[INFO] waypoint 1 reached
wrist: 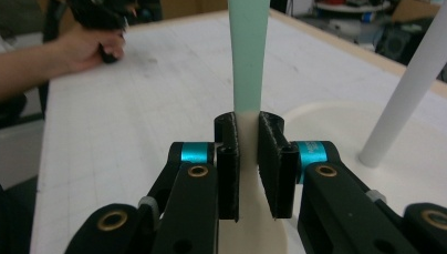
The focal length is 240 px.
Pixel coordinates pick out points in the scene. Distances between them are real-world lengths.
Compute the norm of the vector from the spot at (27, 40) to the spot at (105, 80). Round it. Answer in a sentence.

Taking depth into account, the spot at (27, 40) and the spot at (105, 80) are 96 in apart.

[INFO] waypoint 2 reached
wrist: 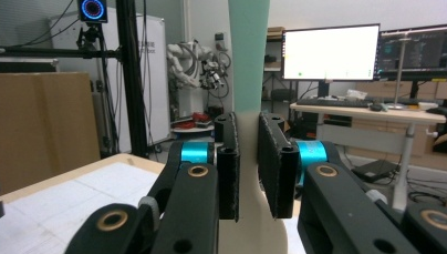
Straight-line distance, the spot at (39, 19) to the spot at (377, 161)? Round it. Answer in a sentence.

Measured in 3D, the distance from the spot at (39, 19) to the spot at (377, 161) is 144 in.

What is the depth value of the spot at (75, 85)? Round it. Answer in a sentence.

The distance from the camera to the spot at (75, 85) is 71 in.

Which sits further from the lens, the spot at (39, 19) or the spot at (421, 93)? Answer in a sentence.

When the spot at (421, 93) and the spot at (39, 19) are compared by camera distance, the farther is the spot at (39, 19).

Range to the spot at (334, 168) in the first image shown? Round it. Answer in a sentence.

As far as I can tell, the spot at (334, 168) in the first image shown is 3 in from the camera.

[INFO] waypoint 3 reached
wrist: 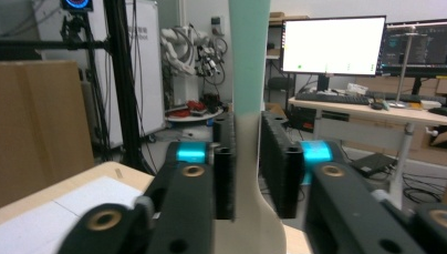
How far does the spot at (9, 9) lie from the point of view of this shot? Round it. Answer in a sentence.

The camera depth at the spot at (9, 9) is 90 in.

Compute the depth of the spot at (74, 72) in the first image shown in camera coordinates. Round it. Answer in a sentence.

From where the picture was taken, the spot at (74, 72) in the first image shown is about 16 in away.

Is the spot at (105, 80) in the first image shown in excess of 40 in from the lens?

No.

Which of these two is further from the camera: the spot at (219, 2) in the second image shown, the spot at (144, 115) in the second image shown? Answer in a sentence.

Of the spot at (219, 2) in the second image shown and the spot at (144, 115) in the second image shown, the more distant from the viewpoint is the spot at (219, 2) in the second image shown.

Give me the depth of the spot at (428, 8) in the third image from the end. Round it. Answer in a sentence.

The spot at (428, 8) in the third image from the end lies at roughly 74 in from the camera.

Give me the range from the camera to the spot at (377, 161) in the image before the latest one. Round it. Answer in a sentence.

The camera depth at the spot at (377, 161) in the image before the latest one is 85 in.

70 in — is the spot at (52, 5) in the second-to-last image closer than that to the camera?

No.

